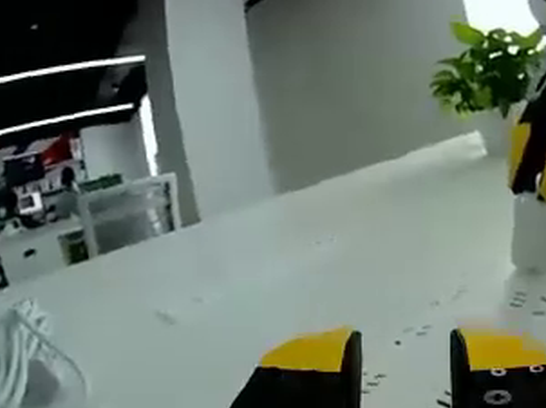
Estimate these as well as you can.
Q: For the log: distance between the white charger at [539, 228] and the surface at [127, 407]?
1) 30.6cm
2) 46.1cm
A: 1)
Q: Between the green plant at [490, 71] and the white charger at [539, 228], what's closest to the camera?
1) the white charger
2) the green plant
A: 1)
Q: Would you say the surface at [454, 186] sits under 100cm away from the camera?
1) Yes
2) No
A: 1)
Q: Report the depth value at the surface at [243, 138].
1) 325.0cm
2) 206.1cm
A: 1)
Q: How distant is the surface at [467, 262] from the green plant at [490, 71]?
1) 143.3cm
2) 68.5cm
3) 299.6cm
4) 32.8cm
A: 2)
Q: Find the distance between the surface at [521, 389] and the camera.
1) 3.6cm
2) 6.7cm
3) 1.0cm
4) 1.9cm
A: 2)
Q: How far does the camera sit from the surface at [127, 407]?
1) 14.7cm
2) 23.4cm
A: 2)
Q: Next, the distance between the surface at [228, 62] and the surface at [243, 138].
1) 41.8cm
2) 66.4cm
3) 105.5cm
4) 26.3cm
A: 2)
